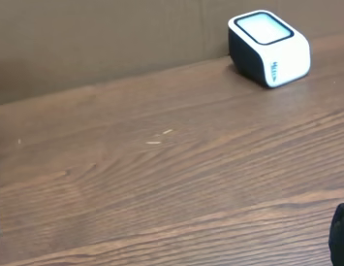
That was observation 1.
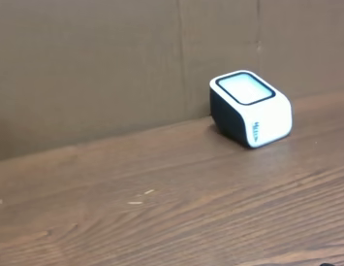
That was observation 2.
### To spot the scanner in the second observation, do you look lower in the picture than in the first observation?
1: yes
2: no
1

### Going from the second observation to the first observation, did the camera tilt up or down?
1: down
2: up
1

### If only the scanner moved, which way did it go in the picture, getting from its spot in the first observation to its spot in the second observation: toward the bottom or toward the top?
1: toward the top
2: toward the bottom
2

